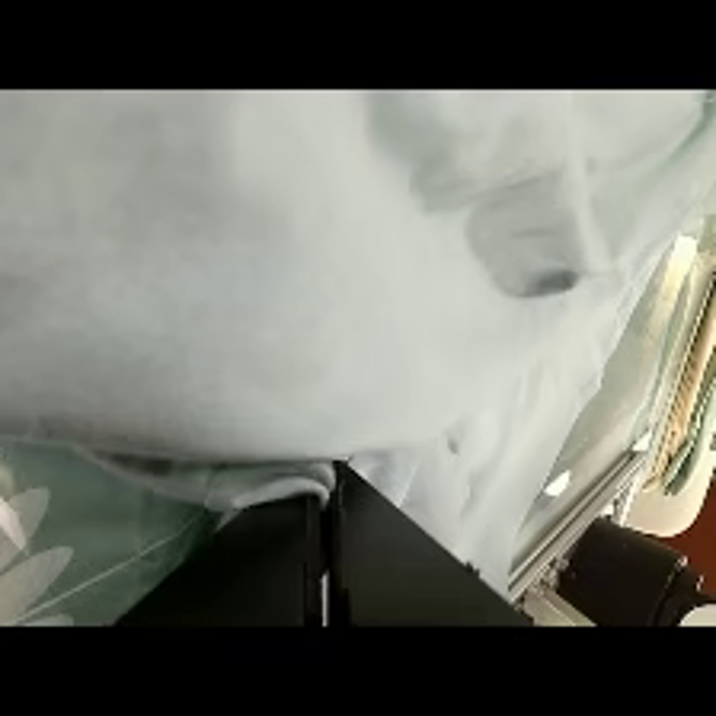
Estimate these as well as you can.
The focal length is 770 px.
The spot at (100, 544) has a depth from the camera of 0.192 meters.
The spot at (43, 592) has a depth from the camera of 0.183 meters.
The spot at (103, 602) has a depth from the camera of 0.199 meters.
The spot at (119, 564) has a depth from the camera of 0.199 meters.
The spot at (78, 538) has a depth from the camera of 0.185 meters.
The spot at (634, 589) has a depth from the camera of 0.585 meters.
